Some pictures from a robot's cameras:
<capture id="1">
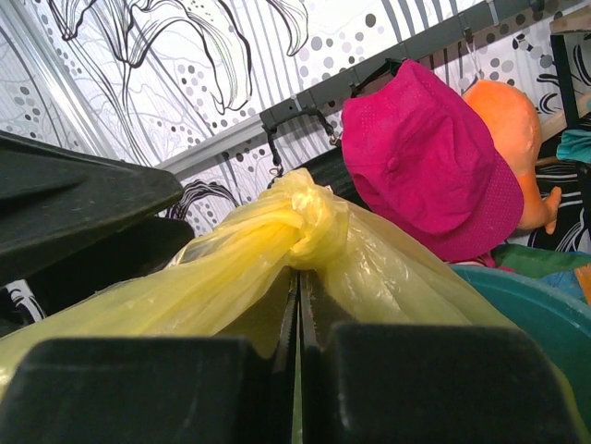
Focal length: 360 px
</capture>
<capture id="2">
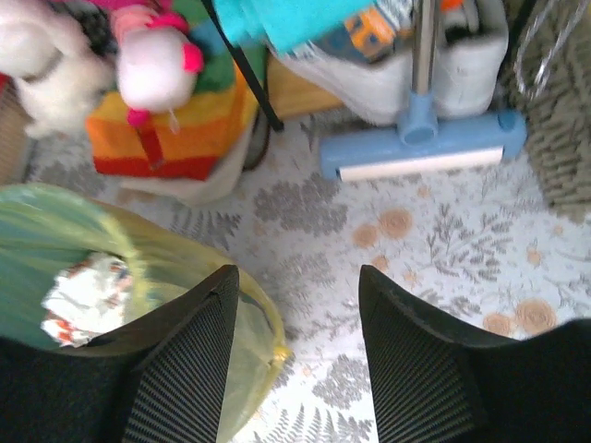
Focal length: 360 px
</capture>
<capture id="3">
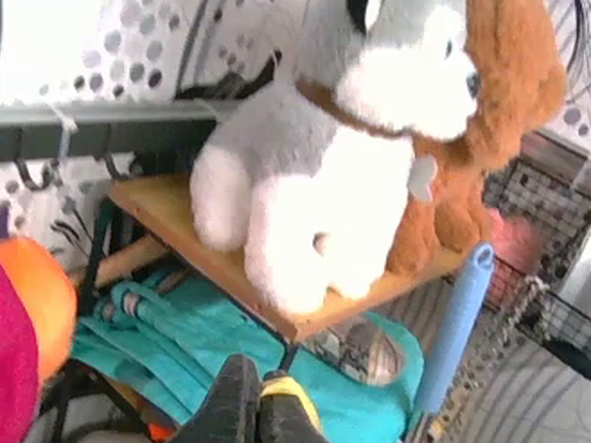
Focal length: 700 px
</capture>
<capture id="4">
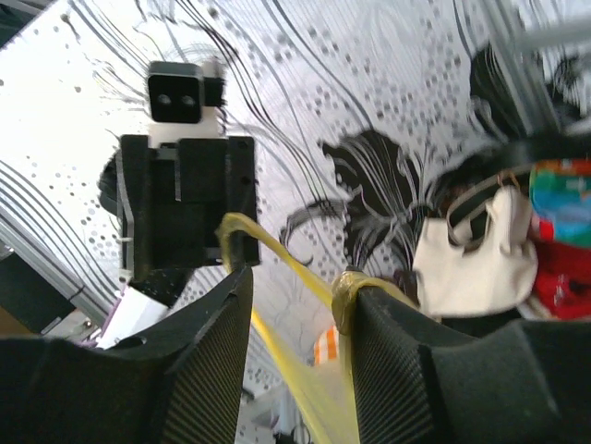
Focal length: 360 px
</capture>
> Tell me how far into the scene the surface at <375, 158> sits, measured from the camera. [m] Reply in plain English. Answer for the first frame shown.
The surface at <375, 158> appears at a camera distance of 0.390 m.
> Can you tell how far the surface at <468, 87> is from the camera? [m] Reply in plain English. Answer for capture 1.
From where the picture was taken, the surface at <468, 87> is about 0.483 m away.
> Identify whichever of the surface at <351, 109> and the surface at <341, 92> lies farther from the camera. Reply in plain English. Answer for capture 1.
Between the surface at <351, 109> and the surface at <341, 92>, the greater distance from the camera belongs to the surface at <341, 92>.
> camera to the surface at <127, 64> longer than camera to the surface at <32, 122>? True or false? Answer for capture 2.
false
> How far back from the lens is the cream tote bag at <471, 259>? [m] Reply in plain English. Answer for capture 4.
From the look of it, the cream tote bag at <471, 259> is 0.697 m from the camera.
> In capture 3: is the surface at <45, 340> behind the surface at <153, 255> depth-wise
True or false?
false
